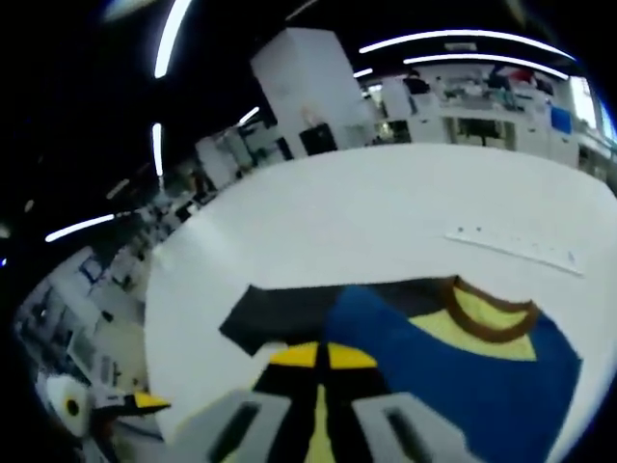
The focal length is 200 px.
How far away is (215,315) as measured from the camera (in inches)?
13.35

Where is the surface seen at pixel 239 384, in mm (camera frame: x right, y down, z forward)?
(-104, 180, 212)

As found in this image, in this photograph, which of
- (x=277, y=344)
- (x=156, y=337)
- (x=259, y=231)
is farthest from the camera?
(x=259, y=231)

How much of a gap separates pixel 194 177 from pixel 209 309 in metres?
5.29

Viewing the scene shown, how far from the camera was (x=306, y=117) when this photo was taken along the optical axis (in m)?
2.24

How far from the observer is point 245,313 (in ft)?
1.01

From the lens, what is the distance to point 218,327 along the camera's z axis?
1.027ft

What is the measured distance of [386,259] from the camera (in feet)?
0.99

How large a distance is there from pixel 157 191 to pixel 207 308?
5.74 metres

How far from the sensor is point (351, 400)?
5.9 centimetres

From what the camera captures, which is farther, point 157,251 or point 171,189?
point 171,189

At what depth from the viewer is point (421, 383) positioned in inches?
5.46

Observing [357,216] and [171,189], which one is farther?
[171,189]

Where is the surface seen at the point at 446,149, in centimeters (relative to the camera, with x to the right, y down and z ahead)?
(48.9, -37.7, 58.4)

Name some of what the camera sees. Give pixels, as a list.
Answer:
- collar (487, 313)

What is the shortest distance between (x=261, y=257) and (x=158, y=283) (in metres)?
0.53

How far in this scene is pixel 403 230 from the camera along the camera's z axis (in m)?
0.34

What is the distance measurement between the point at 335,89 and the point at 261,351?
299.1cm
